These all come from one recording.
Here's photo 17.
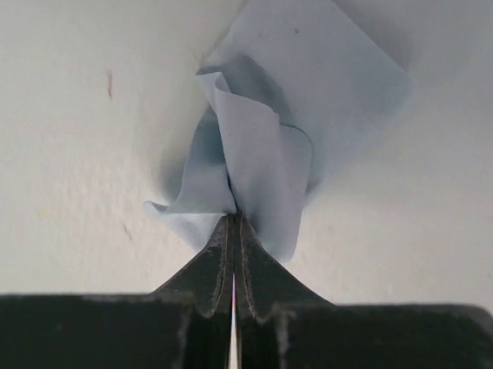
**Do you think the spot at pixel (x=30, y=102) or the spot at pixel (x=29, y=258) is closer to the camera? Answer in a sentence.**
Comparing the spot at pixel (x=30, y=102) and the spot at pixel (x=29, y=258), the smaller distance from the camera belongs to the spot at pixel (x=30, y=102).

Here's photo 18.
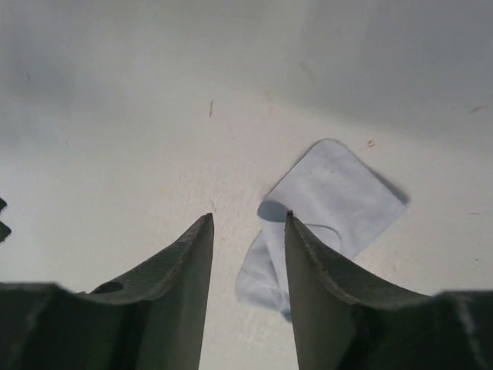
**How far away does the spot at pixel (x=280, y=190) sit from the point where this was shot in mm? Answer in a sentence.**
The distance from the camera to the spot at pixel (x=280, y=190) is 226 mm.

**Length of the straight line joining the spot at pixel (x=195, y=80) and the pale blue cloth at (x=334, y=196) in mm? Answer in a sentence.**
Measured in 3D, the distance from the spot at pixel (x=195, y=80) to the pale blue cloth at (x=334, y=196) is 119 mm.

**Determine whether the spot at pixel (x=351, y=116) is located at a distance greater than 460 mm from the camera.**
no

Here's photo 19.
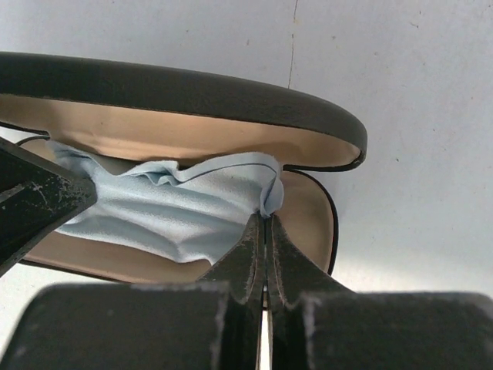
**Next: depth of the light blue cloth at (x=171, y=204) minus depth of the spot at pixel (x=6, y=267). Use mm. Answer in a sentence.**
The light blue cloth at (x=171, y=204) is more remote from the camera than the spot at pixel (x=6, y=267) by 37 mm.

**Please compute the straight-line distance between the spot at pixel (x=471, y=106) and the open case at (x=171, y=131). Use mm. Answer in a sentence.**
The estimated distance from the open case at (x=171, y=131) to the spot at pixel (x=471, y=106) is 130 mm.

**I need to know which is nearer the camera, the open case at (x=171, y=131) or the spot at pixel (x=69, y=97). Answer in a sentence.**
In the comparison between the open case at (x=171, y=131) and the spot at pixel (x=69, y=97), the closer to the camera is the spot at pixel (x=69, y=97).

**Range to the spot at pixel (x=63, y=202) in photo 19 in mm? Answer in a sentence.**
The range from the camera to the spot at pixel (x=63, y=202) in photo 19 is 148 mm.

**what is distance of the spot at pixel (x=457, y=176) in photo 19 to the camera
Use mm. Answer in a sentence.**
The depth of the spot at pixel (x=457, y=176) in photo 19 is 140 mm.

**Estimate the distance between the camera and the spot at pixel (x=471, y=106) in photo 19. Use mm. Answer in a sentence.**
Looking through the camera, the spot at pixel (x=471, y=106) in photo 19 is about 135 mm away.

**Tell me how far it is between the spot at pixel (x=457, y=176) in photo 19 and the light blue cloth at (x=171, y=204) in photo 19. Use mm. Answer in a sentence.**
Between the spot at pixel (x=457, y=176) in photo 19 and the light blue cloth at (x=171, y=204) in photo 19, the distance is 130 mm.

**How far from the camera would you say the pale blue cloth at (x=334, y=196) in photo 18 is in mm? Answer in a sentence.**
Along the camera's viewing axis, the pale blue cloth at (x=334, y=196) in photo 18 is 216 mm out.

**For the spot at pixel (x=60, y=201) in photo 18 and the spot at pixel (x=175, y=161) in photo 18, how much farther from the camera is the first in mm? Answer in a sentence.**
Subtracting the depth of the spot at pixel (x=175, y=161) in photo 18 from that of the spot at pixel (x=60, y=201) in photo 18 gives 43 mm.

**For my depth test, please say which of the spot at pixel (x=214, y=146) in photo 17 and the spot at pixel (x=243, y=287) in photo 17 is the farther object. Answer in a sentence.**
Of the spot at pixel (x=214, y=146) in photo 17 and the spot at pixel (x=243, y=287) in photo 17, the one farther from the camera is the spot at pixel (x=214, y=146) in photo 17.

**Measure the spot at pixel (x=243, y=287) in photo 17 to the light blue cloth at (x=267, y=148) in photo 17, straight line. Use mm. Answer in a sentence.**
Between the spot at pixel (x=243, y=287) in photo 17 and the light blue cloth at (x=267, y=148) in photo 17, the distance is 84 mm.

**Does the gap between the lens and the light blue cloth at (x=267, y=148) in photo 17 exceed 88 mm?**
yes

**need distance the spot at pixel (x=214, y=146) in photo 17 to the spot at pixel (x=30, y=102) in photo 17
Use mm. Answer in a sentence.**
The Euclidean distance from the spot at pixel (x=214, y=146) in photo 17 to the spot at pixel (x=30, y=102) in photo 17 measures 83 mm.

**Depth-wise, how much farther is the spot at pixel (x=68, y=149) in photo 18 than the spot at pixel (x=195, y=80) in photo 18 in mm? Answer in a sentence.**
The difference in camera distance, the spot at pixel (x=68, y=149) in photo 18 minus the spot at pixel (x=195, y=80) in photo 18, is 46 mm.

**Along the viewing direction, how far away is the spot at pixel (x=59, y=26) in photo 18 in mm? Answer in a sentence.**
The distance from the camera to the spot at pixel (x=59, y=26) in photo 18 comes out to 237 mm.

